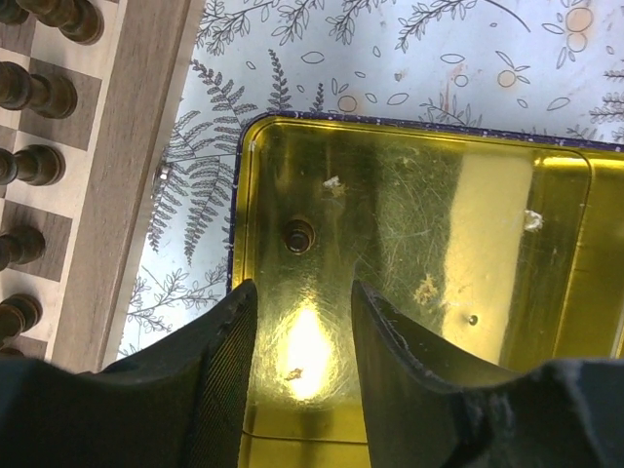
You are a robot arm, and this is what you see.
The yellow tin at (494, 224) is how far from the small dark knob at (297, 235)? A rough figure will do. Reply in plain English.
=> The actual distance between the small dark knob at (297, 235) and the yellow tin at (494, 224) is close to 10 cm.
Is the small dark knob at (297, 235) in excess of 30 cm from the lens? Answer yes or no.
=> No
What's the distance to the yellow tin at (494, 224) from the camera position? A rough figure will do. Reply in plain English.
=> The range from the camera to the yellow tin at (494, 224) is 21 cm.
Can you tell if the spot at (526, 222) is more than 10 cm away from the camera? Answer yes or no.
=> Yes
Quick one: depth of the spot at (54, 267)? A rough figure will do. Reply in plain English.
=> The distance from the camera to the spot at (54, 267) is 19 cm.
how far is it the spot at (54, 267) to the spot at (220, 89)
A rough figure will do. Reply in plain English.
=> The real-world distance between the spot at (54, 267) and the spot at (220, 89) is approximately 11 cm.
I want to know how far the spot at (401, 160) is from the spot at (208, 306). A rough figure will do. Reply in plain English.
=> Measured point to point, the spot at (401, 160) and the spot at (208, 306) are 12 cm apart.
